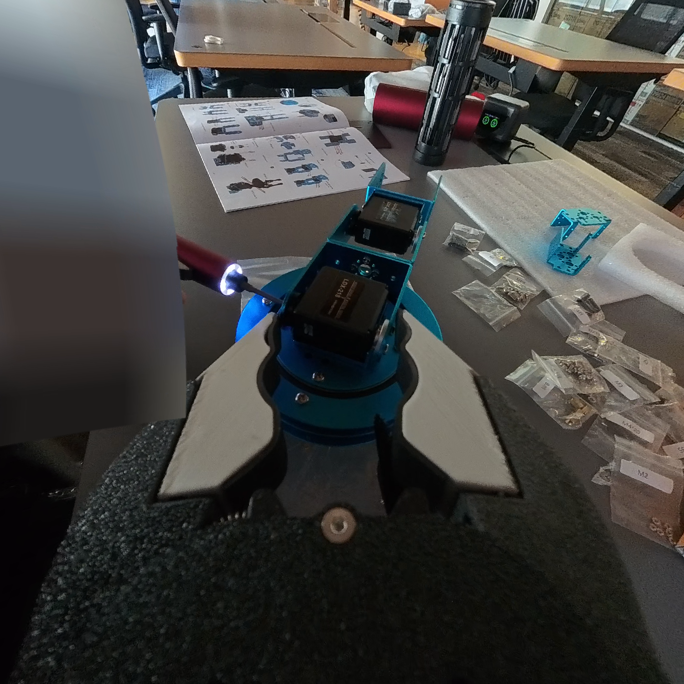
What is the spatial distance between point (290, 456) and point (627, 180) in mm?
3452

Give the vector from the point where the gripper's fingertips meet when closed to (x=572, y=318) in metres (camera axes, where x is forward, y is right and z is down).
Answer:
(0.133, 0.230, -0.008)

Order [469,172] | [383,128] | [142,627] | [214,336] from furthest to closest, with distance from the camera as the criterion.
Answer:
[383,128] → [469,172] → [214,336] → [142,627]

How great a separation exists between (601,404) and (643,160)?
3.854 metres

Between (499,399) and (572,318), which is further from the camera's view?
(572,318)

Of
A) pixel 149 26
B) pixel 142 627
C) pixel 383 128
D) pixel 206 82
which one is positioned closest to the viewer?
pixel 142 627

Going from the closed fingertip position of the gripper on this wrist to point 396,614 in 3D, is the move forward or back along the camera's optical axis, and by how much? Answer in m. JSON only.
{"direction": "back", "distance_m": 0.111}

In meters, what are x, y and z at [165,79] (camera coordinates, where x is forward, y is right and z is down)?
(2.991, -1.840, -2.738)

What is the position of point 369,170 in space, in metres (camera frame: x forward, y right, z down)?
(0.461, 0.044, -0.275)

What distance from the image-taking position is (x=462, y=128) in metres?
0.540

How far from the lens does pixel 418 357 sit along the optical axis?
100 millimetres

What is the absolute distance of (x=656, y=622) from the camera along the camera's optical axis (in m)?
0.157

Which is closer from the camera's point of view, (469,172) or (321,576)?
(321,576)

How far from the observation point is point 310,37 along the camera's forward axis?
1078mm

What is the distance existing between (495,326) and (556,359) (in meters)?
0.056

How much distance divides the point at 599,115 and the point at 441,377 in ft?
8.205

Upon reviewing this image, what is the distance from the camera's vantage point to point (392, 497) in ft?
0.607

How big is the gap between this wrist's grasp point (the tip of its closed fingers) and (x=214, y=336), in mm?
151

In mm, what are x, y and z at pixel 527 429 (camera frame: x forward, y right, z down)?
(74, 48, 23)

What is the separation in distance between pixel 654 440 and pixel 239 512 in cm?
30.2

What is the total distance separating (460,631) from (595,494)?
0.228 metres

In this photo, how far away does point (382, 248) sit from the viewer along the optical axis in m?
0.216

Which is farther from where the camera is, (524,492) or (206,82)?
(206,82)

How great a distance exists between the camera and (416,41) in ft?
8.625

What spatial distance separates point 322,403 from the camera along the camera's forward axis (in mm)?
141

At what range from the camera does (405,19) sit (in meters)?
1.987

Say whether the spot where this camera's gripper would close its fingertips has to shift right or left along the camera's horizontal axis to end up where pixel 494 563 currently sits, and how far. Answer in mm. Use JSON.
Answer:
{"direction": "right", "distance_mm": 26}
